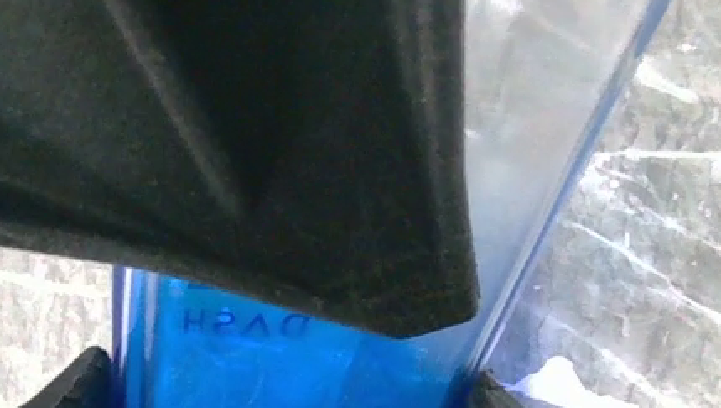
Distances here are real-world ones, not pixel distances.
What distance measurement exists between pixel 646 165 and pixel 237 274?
183mm

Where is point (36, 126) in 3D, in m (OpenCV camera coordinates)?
(-0.028, -0.007, 0.062)

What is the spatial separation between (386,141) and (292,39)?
1.4 cm

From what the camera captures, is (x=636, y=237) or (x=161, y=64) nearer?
(x=161, y=64)

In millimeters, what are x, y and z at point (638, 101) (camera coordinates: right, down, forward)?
(85, -31, 231)

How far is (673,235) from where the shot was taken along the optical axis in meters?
0.222

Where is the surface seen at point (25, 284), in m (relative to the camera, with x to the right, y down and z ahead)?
(-0.163, 0.039, 0.341)

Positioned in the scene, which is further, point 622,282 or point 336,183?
point 622,282

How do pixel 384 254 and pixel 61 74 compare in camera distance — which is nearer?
pixel 61 74

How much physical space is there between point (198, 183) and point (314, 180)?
0.011 metres

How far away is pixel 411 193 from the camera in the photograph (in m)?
0.075

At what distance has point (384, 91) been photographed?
67mm

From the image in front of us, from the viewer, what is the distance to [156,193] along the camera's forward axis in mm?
69

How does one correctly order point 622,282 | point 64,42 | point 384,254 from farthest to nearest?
1. point 622,282
2. point 384,254
3. point 64,42

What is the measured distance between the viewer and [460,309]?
0.297 feet

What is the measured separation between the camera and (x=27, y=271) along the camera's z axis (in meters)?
0.341

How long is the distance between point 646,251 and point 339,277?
169mm

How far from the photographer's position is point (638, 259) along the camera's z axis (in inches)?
8.88

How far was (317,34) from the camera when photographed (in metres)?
0.063

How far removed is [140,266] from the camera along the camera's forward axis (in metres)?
0.073

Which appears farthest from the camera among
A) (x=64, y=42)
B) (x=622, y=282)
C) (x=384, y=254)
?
(x=622, y=282)

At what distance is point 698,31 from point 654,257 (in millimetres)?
68
